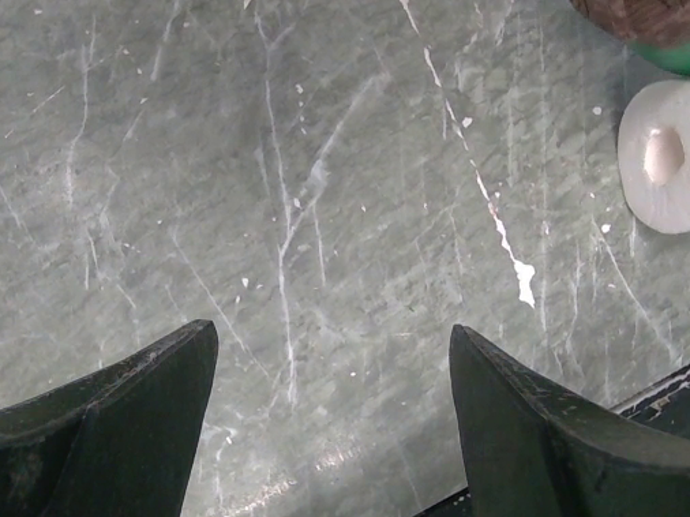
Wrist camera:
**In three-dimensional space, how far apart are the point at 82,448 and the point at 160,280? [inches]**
11.9

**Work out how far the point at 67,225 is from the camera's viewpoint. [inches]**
14.2

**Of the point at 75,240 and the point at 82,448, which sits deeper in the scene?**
point at 75,240

